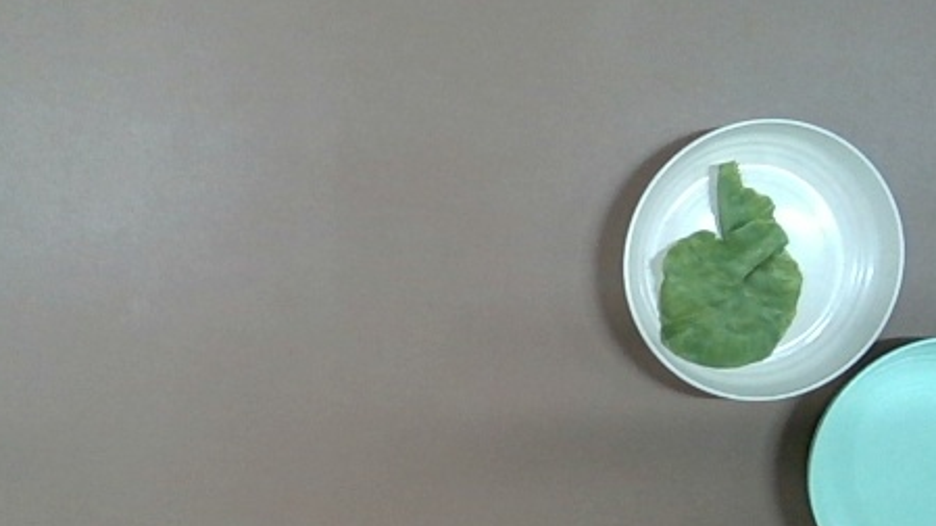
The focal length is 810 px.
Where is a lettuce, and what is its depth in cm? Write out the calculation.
Location: (726, 282)
Edge pixels: (686, 360), (774, 207)
Span in the image = sqrt((774 - 686)^2 + (360 - 207)^2) = 177 px
Actual span: about 12.5 cm
Distance = focal length * actual span / span in the image = 810 * 12.5 / 177 = 57.2 cm
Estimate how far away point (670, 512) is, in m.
0.608
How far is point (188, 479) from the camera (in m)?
0.605
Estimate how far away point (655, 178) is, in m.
0.557
